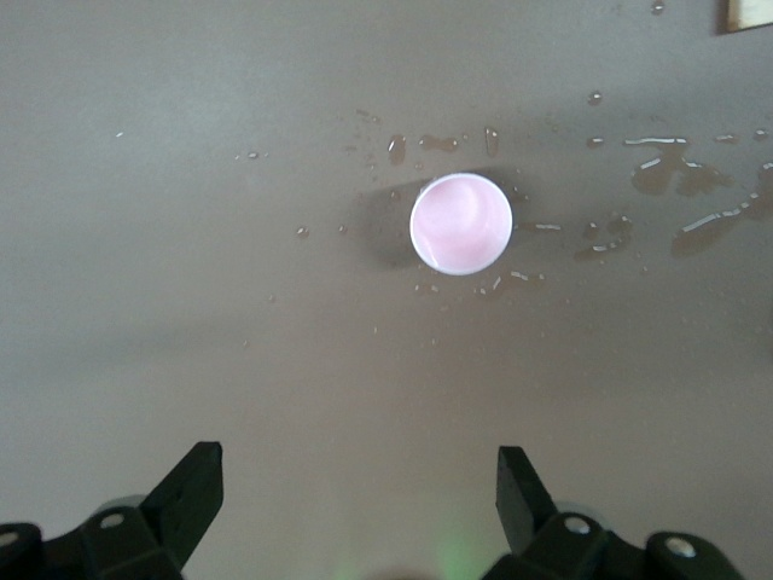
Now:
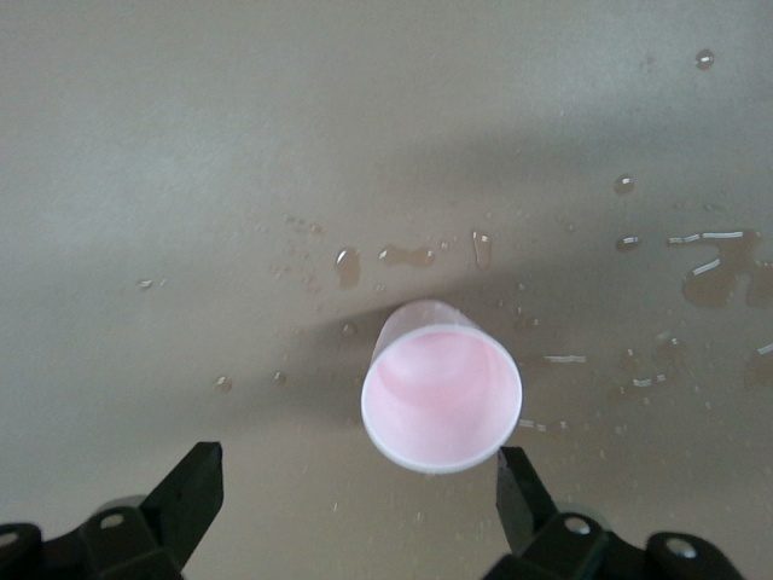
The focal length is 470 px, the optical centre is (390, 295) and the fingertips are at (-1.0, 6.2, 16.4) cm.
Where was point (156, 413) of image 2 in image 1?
[253, 252]
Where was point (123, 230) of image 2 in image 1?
[242, 114]
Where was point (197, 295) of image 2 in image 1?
[290, 165]
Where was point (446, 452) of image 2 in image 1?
[460, 265]
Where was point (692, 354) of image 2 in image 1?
[636, 229]
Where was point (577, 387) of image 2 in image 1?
[553, 248]
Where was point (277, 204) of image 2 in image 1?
[350, 100]
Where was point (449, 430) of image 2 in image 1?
[463, 256]
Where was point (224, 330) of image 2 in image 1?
[306, 192]
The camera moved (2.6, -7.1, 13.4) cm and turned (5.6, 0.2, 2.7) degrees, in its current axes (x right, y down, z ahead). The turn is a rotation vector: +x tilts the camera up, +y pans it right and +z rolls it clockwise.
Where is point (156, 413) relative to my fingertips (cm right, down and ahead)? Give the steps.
Match in image 1: (253, 252)
Lens distortion: small
With the camera's turn undone = (253, 252) rotated by (-5.6, -0.2, -2.7) degrees = (251, 305)
Disparity in y = 305 − 413 = -108 px
Pixels from centre = 305 − 295 = 10 px
Depth = (focal length × move down − pixels from centre × move ahead) ÷ disparity = (470 × (-7.1) − 10 × 13.4) ÷ (-108) = (-3337 − 134) ÷ (-108) = -3471 ÷ (-108) = 32.1 cm
Right of the camera ≈ -16.1 cm
Down from the camera ≈ 8.2 cm
Offset = (right, down, depth) − fingertips = (-16.1, 8.2, 32.1) − (-1.0, 6.2, 16.4) = (-15.1, 2.0, 15.7) cm
Between the fingers? no
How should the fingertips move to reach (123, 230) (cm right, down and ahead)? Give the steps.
Match in image 1: (242, 114)
Lens distortion: small
With the camera's turn undone = (242, 114) rotated by (-5.6, -0.2, -2.7) degrees = (238, 172)
Disparity in x = 238 − 123 = 115 px
Pixels from centre = 238 − 390 = -152 px
Depth = (focal length × move right − pixels from centre × move ahead) ÷ disparity = (470 × 2.6 − (-152) × 13.4) ÷ 115 = (1222 − (-2036.8)) ÷ 115 = 3258.8 ÷ 115 = 28.3 cm
Right of the camera ≈ -16.2 cm
Down from the camera ≈ -4.0 cm
Offset = (right, down, depth) − fingertips = (-16.2, -4.0, 28.3) − (-1.0, 6.2, 16.4) = (-15.2, -10.2, 11.9) cm
Between the fingers? no
